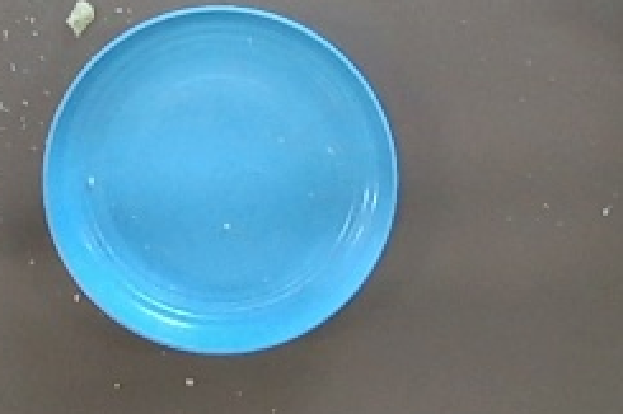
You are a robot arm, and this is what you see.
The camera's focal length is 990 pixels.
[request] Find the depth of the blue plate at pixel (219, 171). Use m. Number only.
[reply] 0.569
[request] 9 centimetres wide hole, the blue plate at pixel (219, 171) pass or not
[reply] No.
